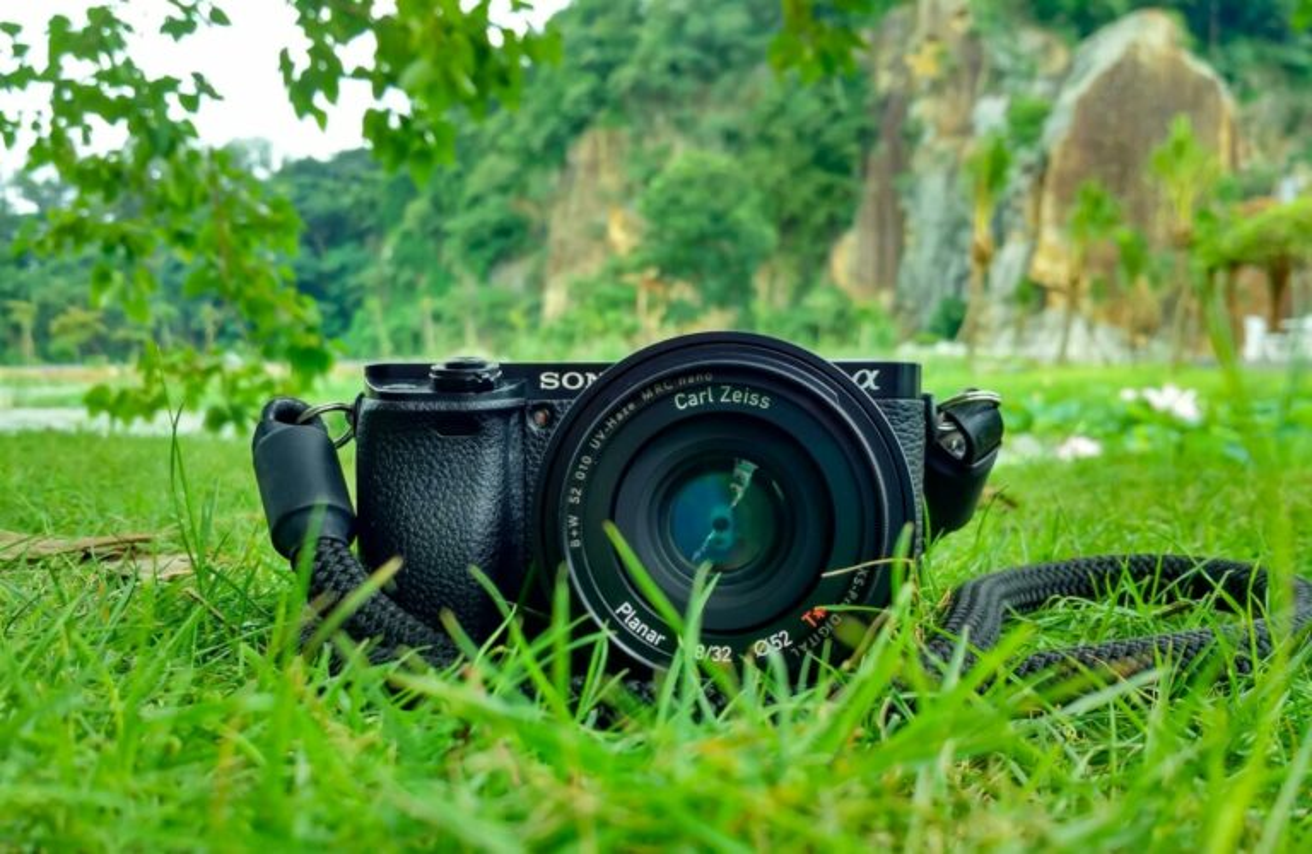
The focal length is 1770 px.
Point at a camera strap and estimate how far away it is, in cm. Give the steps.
Pixel: (964, 620)
Edges: (272, 526), (1306, 629)
Size in pixels = √((1306 - 272)² + (629 - 526)²) = 1039 px
Real size ≈ 20.7 cm
Distance from the camera = focal length · real size / size in pixels = 1770 · 20.7 / 1039 = 35.3 cm
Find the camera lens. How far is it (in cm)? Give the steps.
Pixel: (725, 497)
Edges: (540, 494), (913, 501)
Size in pixels = √((913 - 540)² + (501 - 494)²) = 373 px
Real size ≈ 7.2 cm
Distance from the camera = focal length · real size / size in pixels = 1770 · 7.2 / 373 = 34.2 cm
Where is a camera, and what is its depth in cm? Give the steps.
Pixel: (639, 487)
Edges: (260, 487), (978, 487)
Size in pixels = 978 - 260 = 718 px
Real size ≈ 14.0 cm
Distance from the camera = focal length · real size / size in pixels = 1770 · 14.0 / 718 = 34.5 cm
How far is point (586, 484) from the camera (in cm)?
34.1
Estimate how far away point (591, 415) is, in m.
0.342
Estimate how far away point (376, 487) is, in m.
0.361
